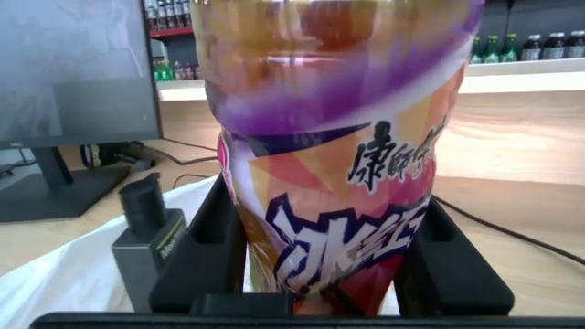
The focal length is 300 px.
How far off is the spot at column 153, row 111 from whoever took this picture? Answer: Close to 45.6 cm.
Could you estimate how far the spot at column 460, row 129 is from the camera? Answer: It's roughly 43.8 cm from the lens.
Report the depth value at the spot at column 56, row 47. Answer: The depth is 44.6 cm.
